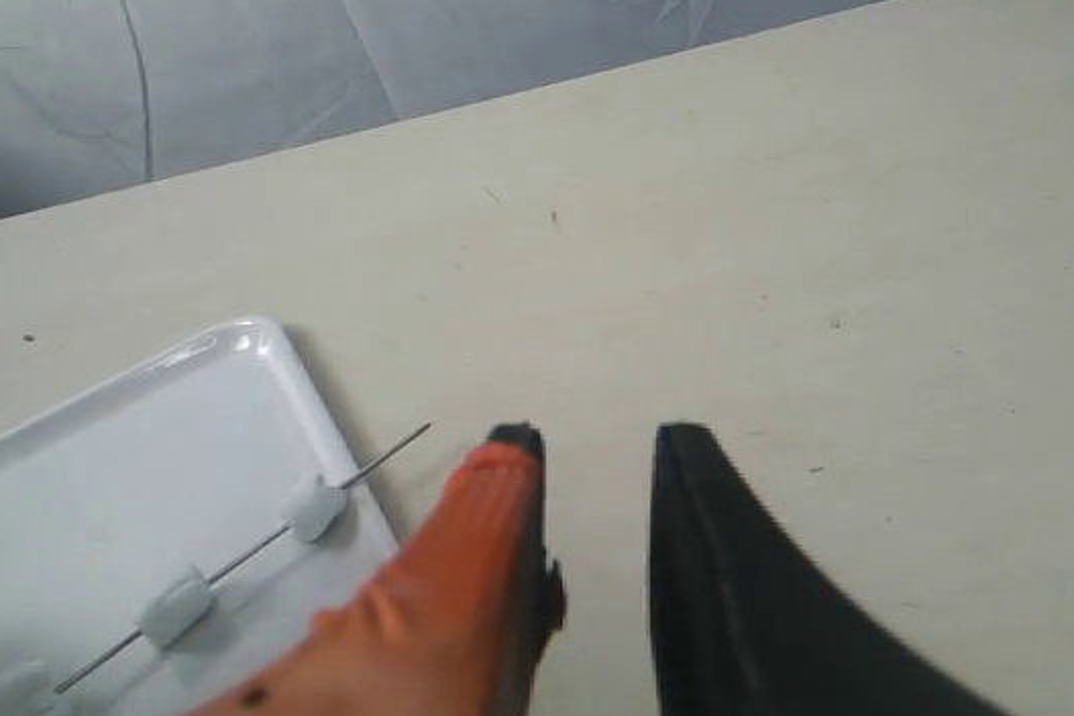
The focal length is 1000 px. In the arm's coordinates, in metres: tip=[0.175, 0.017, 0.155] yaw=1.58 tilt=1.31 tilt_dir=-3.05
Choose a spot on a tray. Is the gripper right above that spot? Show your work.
Tray: at (141, 457)
Spot straight below the gripper: below the picture
Gap right in the picture ≈ -0.267 m
Gap up in the picture ≈ 0.227 m
Picture right, in the arm's axes = (cos(yaw), sin(yaw)) = (cos(1.58), sin(1.58)) = (-0.009, 1.000)
Picture up, in the arm's axes = (-sin(yaw), cos(yaw)) = (-1.000, -0.009)
Move = gap right × picture right + gap up × picture up = -0.267 × (-0.009, 1.000) + 0.227 × (-1.000, -0.009) = (-0.225, -0.269) m
Target = tip + move = (0.175, 0.017) + (-0.225, -0.269) = (-0.050, -0.252) m
Length of the move = √((-0.225)² + (-0.269)²) = 0.351 m
Lined up (within 0.02 m)? 0.351 ≥ 0.02, so no
